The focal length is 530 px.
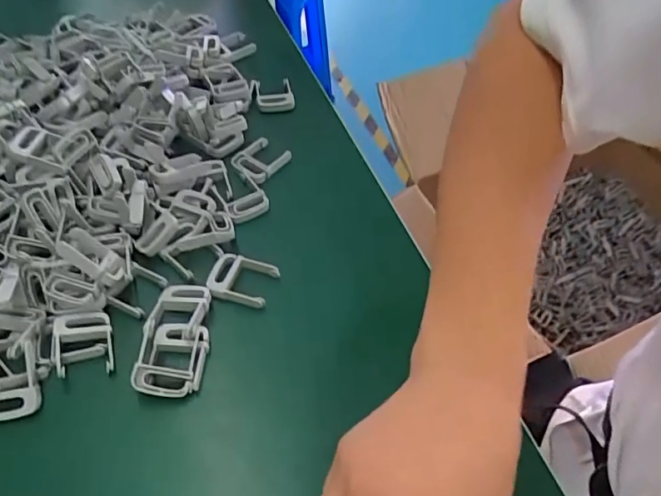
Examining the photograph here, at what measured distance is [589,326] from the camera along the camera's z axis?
1.170 metres

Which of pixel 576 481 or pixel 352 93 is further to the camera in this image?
pixel 352 93

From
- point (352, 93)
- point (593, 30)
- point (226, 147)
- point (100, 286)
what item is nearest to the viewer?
point (593, 30)

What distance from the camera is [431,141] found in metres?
1.340

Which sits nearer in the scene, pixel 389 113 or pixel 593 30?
pixel 593 30

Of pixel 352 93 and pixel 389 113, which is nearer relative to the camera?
pixel 389 113

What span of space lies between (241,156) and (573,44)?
11.96 inches

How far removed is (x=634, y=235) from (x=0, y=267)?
138.6cm

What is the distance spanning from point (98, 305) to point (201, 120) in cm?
20.8

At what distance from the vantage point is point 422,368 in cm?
29.3

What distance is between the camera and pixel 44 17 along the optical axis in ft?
3.359

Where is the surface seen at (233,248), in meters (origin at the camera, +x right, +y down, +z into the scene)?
(-0.082, 0.001, 0.443)

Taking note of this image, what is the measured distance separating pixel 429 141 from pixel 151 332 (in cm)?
108.4

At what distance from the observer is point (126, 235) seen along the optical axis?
16.66 inches

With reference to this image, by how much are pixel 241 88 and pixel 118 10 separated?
0.597 m

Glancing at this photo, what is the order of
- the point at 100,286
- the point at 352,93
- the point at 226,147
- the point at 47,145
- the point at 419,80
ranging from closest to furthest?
the point at 100,286, the point at 47,145, the point at 226,147, the point at 419,80, the point at 352,93

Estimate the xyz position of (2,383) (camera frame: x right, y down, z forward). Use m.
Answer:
(-0.215, 0.089, 0.333)

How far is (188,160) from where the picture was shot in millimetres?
492

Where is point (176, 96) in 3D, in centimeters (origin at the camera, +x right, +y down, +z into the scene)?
(-15.1, -14.7, 51.7)

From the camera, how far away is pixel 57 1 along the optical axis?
985mm

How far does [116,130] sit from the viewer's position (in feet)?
1.574

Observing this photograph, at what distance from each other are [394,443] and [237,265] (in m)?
0.206

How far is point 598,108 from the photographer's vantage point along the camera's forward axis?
26.4cm
